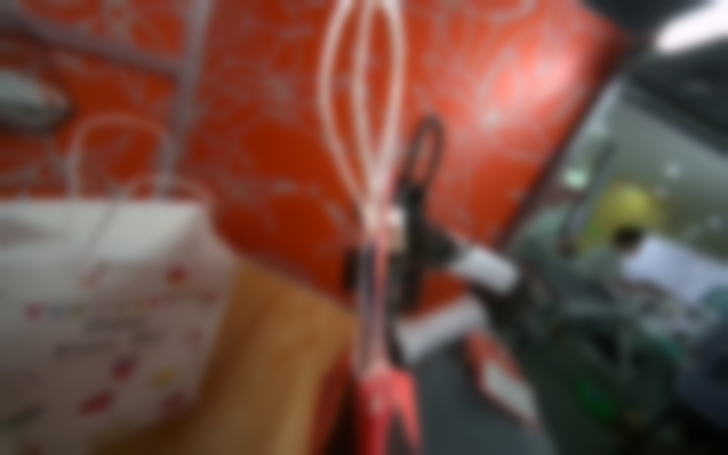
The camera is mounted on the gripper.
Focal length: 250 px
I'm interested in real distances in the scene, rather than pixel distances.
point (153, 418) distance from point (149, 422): 0.7 centimetres
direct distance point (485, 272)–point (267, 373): 45.9 centimetres
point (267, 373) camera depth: 50.3 centimetres
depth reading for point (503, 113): 66.0 centimetres
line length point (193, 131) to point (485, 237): 92.8 centimetres
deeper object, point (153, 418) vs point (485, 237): point (485, 237)
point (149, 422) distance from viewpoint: 36.6 centimetres
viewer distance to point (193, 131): 77.6 centimetres
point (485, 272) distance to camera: 46.8 centimetres
